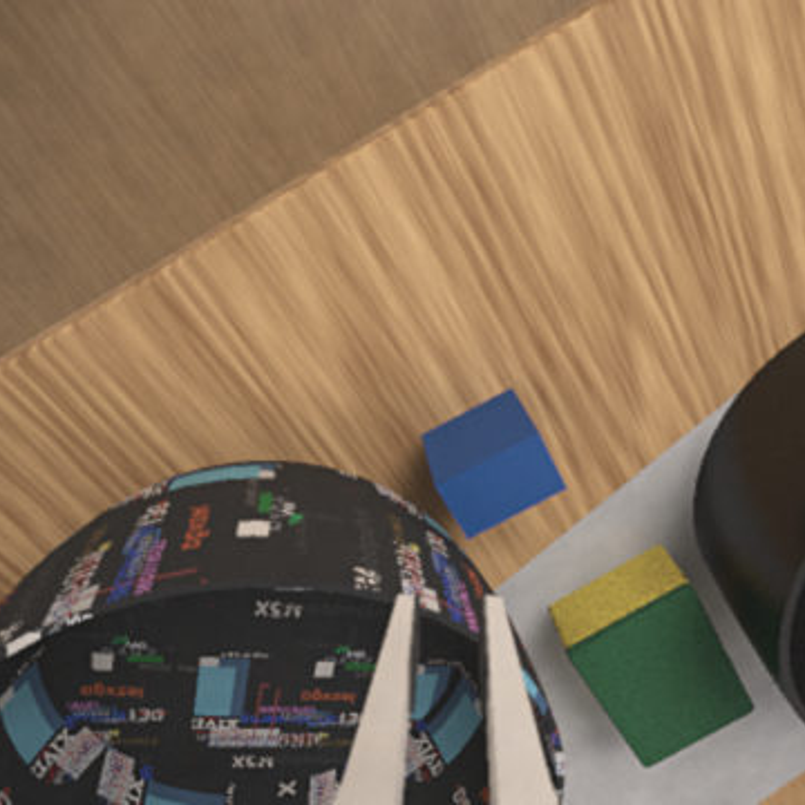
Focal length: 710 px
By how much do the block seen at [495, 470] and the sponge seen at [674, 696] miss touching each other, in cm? 9
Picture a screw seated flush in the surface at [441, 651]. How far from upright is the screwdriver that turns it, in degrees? 0
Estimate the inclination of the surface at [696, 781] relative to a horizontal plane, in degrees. 0
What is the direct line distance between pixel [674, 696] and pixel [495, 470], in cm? 18
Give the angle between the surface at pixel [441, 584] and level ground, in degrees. 88
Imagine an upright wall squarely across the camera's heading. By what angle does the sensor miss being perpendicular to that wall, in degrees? 26
